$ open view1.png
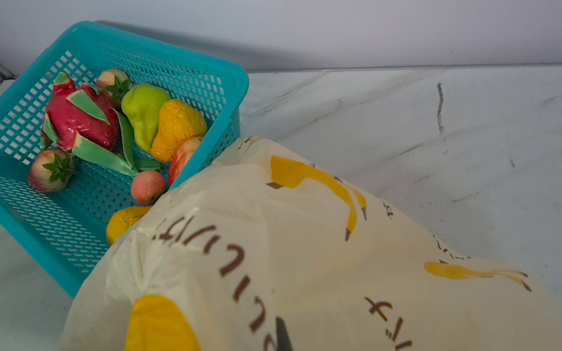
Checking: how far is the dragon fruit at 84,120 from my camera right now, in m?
0.397
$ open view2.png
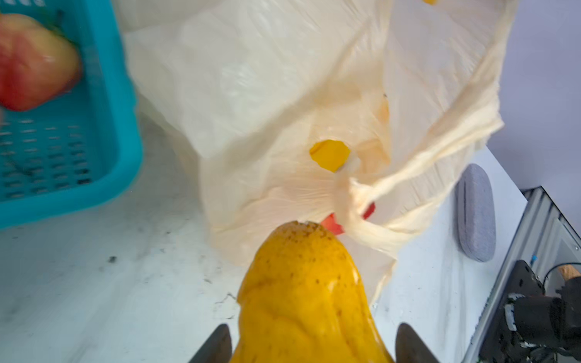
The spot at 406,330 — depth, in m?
0.071
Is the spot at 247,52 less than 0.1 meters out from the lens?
no
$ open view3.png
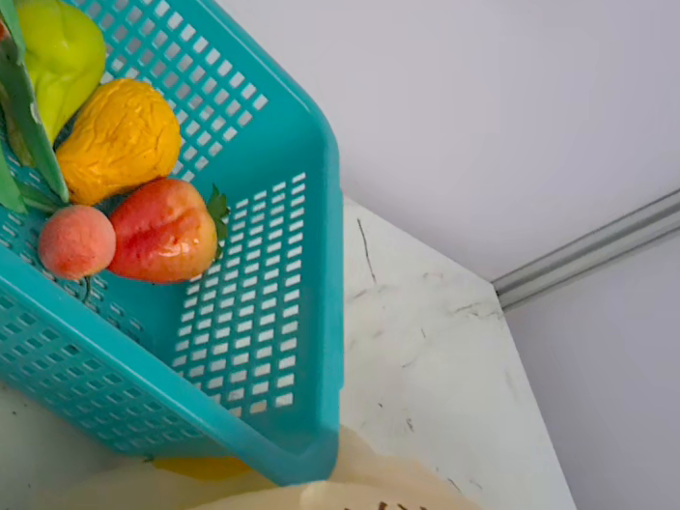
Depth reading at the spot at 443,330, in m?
0.722
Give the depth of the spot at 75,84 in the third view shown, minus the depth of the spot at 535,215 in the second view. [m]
-0.152
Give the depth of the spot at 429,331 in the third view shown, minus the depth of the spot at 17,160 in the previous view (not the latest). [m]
0.449
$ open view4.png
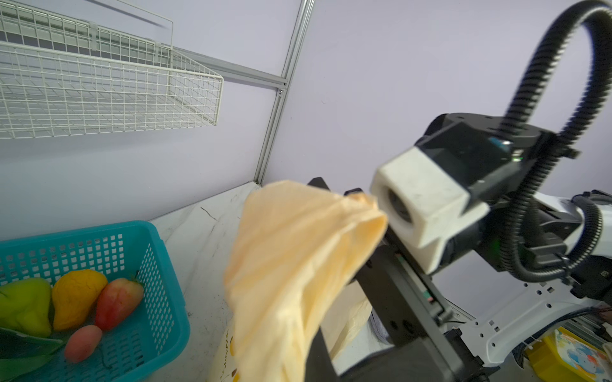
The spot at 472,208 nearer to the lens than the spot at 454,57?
yes
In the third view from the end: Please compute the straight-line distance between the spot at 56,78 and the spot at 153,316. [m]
0.213
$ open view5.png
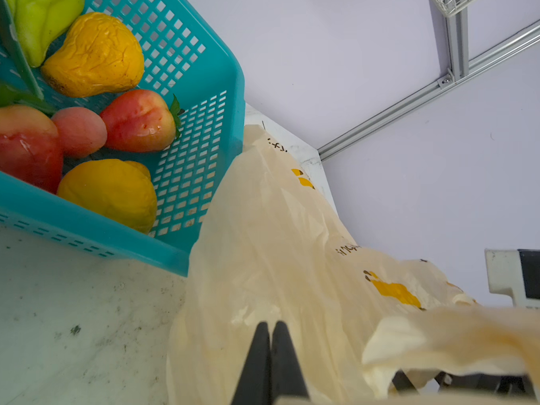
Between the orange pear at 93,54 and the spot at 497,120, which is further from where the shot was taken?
spot at 497,120
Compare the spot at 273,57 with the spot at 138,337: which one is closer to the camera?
spot at 138,337
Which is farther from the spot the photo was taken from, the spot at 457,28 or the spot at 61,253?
spot at 457,28
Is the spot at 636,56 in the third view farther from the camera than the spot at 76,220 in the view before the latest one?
yes
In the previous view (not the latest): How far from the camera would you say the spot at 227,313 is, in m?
0.083
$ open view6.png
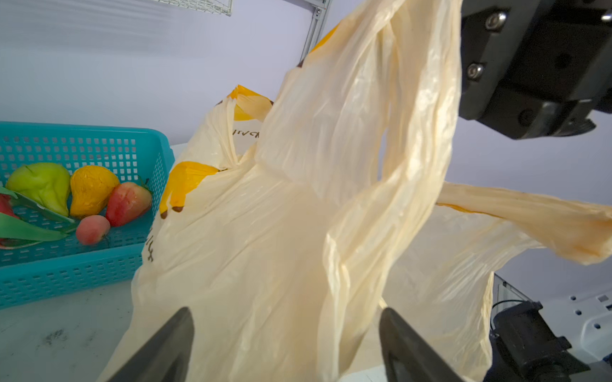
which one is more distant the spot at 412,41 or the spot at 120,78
spot at 120,78
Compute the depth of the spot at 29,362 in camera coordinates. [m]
0.238
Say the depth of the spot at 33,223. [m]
0.317
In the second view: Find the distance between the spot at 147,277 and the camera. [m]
0.251
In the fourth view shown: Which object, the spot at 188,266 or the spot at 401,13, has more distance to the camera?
spot at 401,13
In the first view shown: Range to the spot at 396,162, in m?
0.371
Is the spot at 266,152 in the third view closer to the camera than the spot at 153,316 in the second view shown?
no
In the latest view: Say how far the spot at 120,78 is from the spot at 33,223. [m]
0.282
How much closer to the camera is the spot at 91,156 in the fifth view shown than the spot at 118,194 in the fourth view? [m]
0.248
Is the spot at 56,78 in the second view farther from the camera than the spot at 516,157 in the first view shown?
no
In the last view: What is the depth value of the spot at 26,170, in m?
0.315
